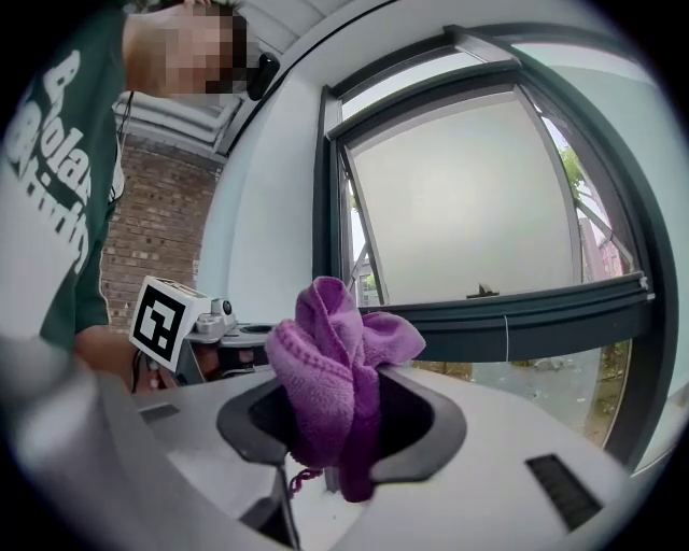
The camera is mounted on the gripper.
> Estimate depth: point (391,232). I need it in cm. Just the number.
62.7
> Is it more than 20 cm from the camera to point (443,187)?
yes
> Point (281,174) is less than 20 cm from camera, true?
no
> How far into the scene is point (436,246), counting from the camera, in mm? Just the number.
531
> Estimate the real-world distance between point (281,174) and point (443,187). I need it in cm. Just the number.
56.0
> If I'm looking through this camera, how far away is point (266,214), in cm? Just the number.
40.2
